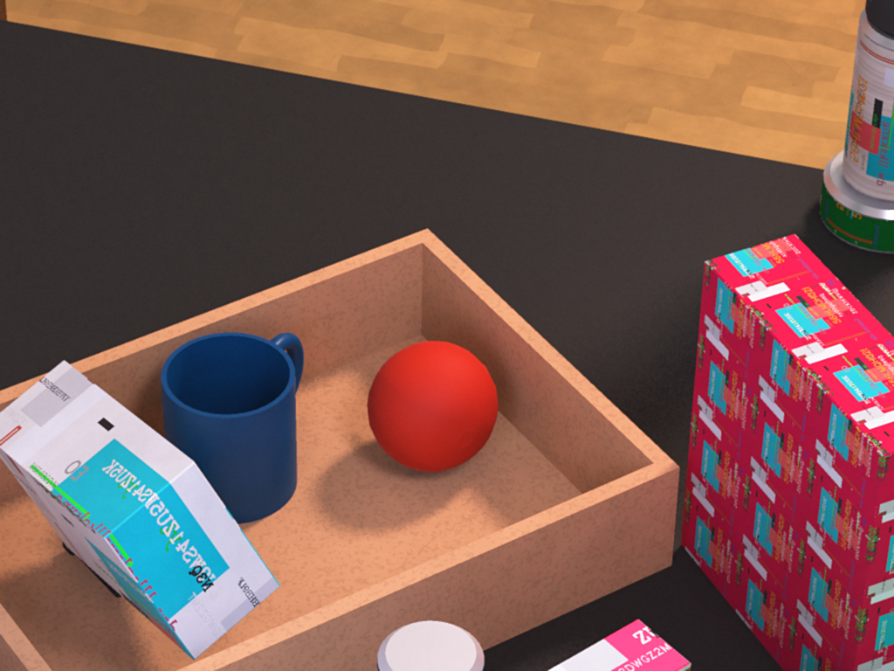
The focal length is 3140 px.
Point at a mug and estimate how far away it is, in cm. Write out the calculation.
Position in the image: (239, 442)
Endpoints: (164, 427), (295, 429)
Apparent size = √((295 - 164)² + (429 - 427)²) = 131 px
True size ≈ 7.5 cm
Distance from the camera = focal length × true size / apparent size = 3140 × 7.5 / 131 = 179.8 cm
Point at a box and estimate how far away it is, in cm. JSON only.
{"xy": [133, 508], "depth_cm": 160.8}
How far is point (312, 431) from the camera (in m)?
1.882
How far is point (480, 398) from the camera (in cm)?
181.7
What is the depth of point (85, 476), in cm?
165.0
